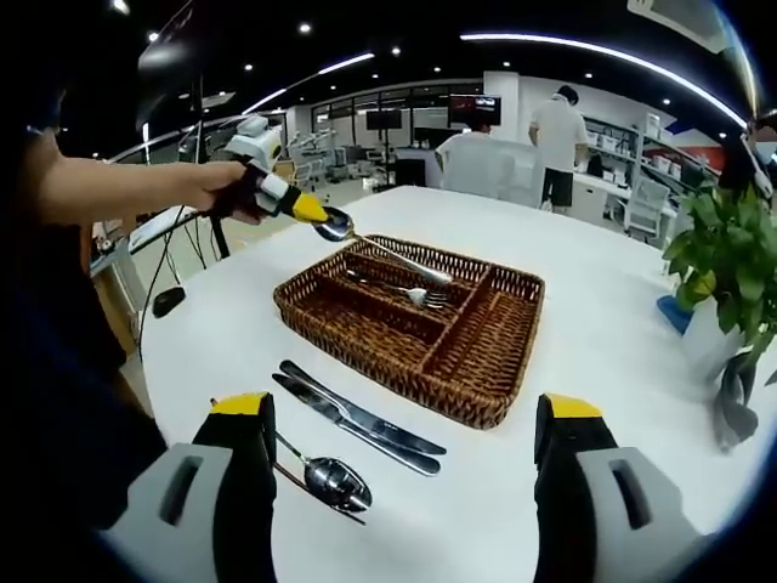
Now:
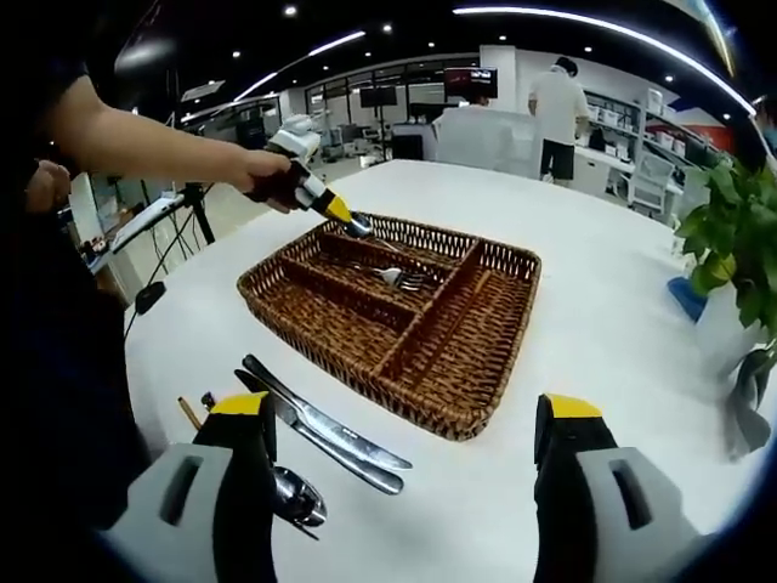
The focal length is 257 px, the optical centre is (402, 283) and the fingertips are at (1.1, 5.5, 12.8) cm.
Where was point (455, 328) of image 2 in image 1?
[475, 339]
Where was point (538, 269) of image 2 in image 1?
[542, 290]
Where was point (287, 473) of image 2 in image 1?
[332, 464]
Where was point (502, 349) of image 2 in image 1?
[514, 356]
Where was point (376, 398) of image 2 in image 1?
[414, 396]
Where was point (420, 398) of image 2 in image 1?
[457, 390]
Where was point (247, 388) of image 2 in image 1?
[285, 389]
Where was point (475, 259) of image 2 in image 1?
[488, 282]
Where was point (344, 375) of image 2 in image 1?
[384, 377]
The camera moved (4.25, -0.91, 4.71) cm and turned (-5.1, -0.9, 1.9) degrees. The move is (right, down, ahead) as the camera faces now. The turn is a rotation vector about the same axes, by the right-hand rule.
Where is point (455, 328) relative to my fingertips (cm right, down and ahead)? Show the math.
In image 1: (475, 339)
Lens distortion: small
With the camera's turn undone = (475, 339) rotated by (5.1, 0.9, -1.9) degrees = (480, 313)
Shift in x = 480 - 455 = 25 px
Pixels from centre = 480 - 402 = 78 px
Depth = (focal length * move right - pixels from centre * move ahead) / shift = (257 * 4.25 - 78 * 4.71) / 25 = (1092.25 - 367.38) / 25 = 724.87 / 25 = 29.0 cm
Right of the camera: about 6.1 cm
Down from the camera: about 5.2 cm
From the fingertips = (right, down, depth) - fingertips = (6.1, 5.2, 29.0) - (1.1, 5.5, 12.8) = (5.0, -0.3, 16.2) cm
Is that point where the fingertips would close? no
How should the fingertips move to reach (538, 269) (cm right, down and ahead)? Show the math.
In image 1: (542, 290)
Lens distortion: too large to triangulate
Depth: about 28.7 cm
Right of the camera: about 16.8 cm
Down from the camera: about -1.7 cm
From the fingertips = (right, down, depth) - fingertips = (16.8, -1.7, 28.7) - (1.1, 5.5, 12.8) = (15.7, -7.2, 15.9) cm
Is that point where the fingertips would close? no
